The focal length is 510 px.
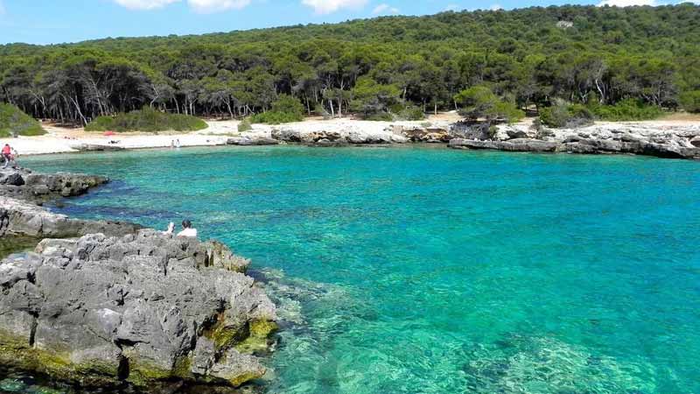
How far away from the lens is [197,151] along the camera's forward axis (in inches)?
2101

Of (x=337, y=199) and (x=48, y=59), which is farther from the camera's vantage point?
(x=48, y=59)

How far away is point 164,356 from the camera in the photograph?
10.3m

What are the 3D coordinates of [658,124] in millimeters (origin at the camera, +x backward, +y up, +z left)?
(-53000, 7444, -31805)

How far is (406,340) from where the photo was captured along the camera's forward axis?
41.9 feet

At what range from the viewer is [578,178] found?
3597cm

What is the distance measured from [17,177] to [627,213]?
35094 millimetres

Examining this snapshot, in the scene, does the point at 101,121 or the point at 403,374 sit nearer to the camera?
the point at 403,374

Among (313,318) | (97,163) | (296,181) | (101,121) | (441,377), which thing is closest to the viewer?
(441,377)

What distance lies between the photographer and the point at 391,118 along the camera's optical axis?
70375mm

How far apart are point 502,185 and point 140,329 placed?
27361 millimetres

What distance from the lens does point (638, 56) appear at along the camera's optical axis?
7481 centimetres

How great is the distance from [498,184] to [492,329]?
22.1 metres

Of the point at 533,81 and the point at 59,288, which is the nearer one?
the point at 59,288

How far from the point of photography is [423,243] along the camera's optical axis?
20.9 metres

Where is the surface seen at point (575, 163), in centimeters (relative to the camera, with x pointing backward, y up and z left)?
(-4306, 282, -1888)

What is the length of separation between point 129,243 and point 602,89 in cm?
7138

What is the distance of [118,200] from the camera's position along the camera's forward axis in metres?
30.5

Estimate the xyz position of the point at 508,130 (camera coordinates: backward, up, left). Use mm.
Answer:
(-55312, 7204, -17091)

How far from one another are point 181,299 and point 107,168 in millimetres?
35759

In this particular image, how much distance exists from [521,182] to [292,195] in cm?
1540

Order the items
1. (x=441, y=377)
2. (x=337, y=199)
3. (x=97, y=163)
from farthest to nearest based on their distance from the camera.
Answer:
(x=97, y=163) → (x=337, y=199) → (x=441, y=377)

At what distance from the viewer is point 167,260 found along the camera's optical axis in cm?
1470
